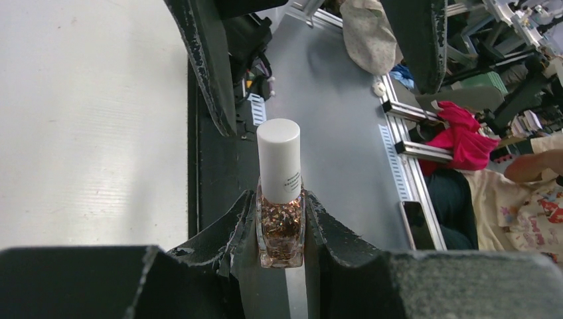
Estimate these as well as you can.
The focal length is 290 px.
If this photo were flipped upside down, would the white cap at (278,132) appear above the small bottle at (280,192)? no
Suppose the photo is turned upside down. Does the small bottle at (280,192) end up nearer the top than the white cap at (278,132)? yes
